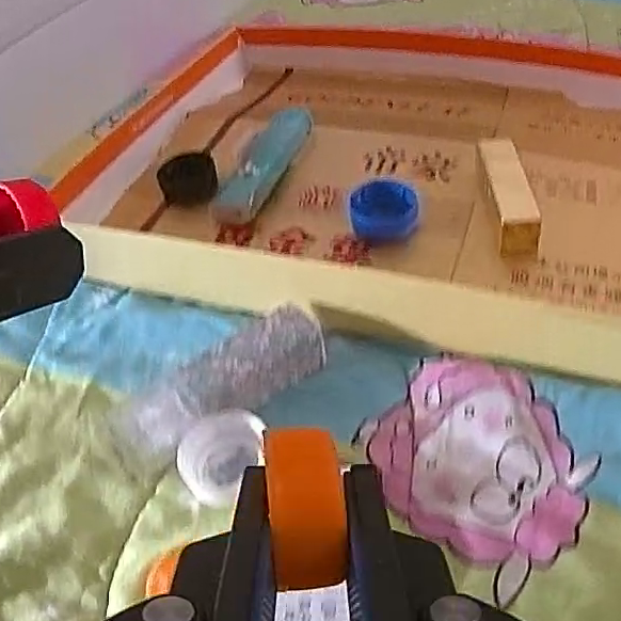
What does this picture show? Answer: It shows a gripper holding an orange object over a cartoon-print cloth, with a shallow cardboard box of small objects behind it.
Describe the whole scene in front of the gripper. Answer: A black gripper holds an orange object above a colourful cloth printed with a pink cartoon sheep. A clear plastic-looking cylinder and a round whitish translucent item lie on the cloth. Behind them, a shallow cardboard box holds a black item, a teal object, a blue round cap-like item and a wooden block.
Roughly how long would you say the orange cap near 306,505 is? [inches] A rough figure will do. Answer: 1
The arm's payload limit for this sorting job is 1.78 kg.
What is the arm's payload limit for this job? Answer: The payload limit is 1.78 kg.
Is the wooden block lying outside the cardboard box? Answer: No, it's inside the box.
